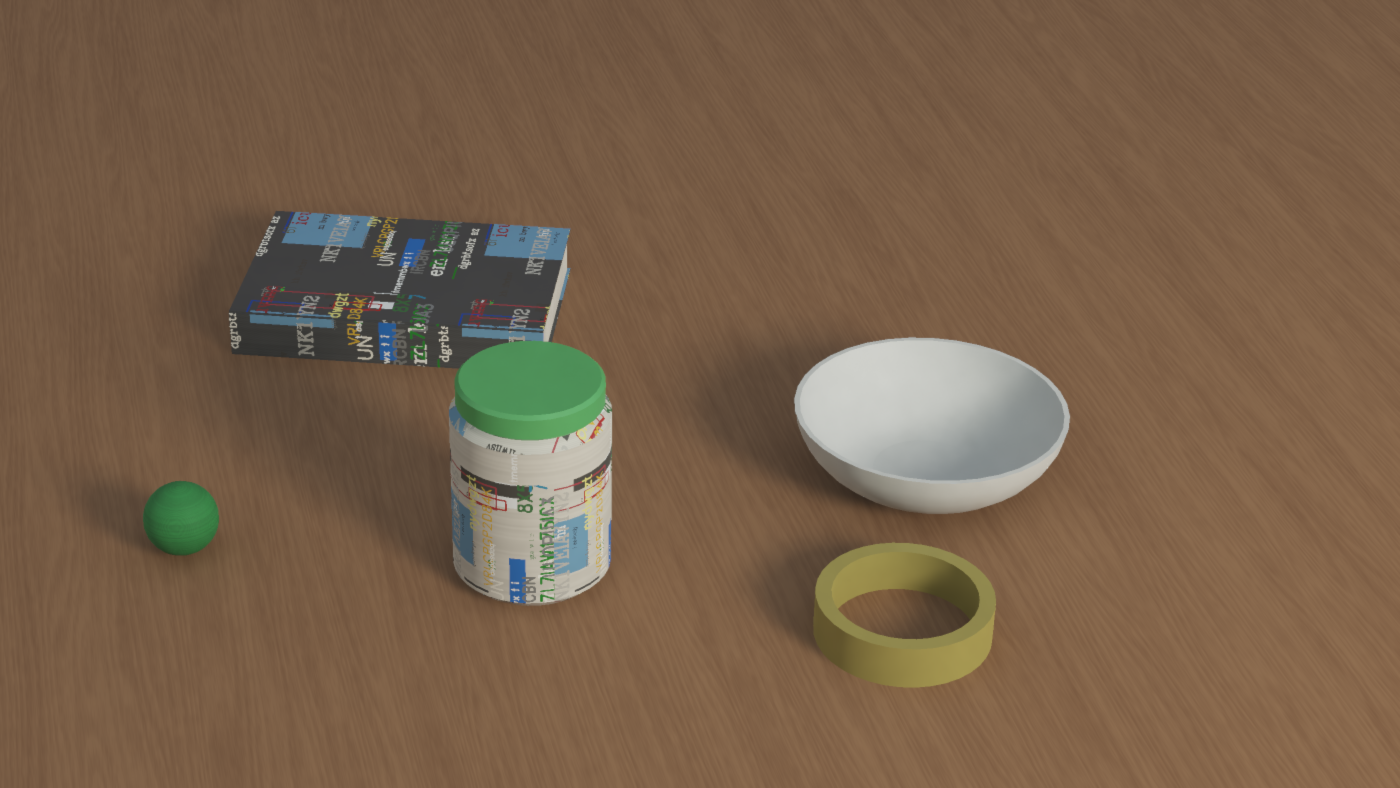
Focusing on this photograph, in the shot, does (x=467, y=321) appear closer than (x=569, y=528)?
No

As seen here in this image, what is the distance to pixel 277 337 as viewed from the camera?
1587mm

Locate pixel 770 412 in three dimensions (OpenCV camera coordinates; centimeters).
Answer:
(4.1, 1.1, 155.5)

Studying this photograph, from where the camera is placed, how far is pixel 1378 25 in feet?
6.743

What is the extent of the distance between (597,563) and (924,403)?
0.252 meters

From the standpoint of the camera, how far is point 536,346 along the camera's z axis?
1.382 metres

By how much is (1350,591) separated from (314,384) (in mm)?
605

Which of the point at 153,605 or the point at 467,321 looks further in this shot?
the point at 467,321

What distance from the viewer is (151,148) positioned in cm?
182.6

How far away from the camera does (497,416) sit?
1.327 meters

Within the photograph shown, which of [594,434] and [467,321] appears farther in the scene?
[467,321]

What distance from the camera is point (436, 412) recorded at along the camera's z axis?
154.6cm

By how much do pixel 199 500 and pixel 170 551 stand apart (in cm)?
3.2

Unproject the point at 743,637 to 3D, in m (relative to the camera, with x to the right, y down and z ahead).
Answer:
(0.022, 0.125, 1.369)

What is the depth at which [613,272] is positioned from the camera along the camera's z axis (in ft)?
5.555

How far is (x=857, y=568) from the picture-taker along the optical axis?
1.392 meters

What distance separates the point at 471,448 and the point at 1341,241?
68.9 centimetres

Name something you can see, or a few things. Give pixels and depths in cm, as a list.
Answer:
- book (397, 289): 160.8 cm
- ball (181, 518): 139.4 cm
